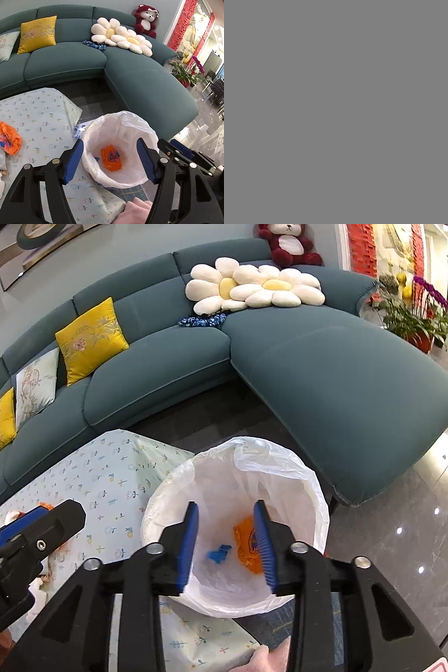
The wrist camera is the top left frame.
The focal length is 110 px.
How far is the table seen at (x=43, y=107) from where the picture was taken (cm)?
roughly 34.2 cm
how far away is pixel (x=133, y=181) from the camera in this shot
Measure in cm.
roughly 26.7 cm
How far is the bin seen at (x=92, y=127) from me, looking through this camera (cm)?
roughly 32.3 cm
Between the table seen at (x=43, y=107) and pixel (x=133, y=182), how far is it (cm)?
roughly 40.0 cm
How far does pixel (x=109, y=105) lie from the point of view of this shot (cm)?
roughly 102.8 cm
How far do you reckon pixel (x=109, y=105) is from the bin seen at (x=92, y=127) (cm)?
roughly 71.4 cm
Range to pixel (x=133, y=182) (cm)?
roughly 25.4 cm
